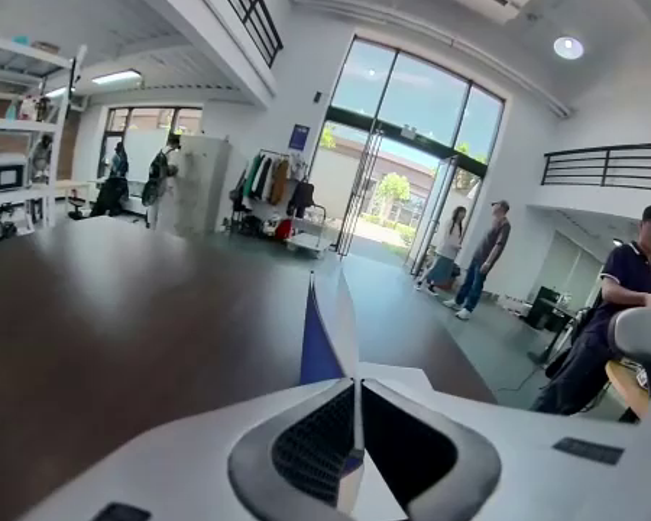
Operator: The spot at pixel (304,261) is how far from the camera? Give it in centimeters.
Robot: 318.9 centimeters
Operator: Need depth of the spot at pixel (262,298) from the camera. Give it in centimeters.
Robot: 44.3 centimeters
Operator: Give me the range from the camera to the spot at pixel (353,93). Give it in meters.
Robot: 3.534 meters
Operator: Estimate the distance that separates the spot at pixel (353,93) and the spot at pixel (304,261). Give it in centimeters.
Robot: 326.1 centimeters
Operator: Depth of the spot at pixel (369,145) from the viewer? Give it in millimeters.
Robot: 3777 millimeters
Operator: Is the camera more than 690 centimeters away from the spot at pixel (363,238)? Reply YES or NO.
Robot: NO
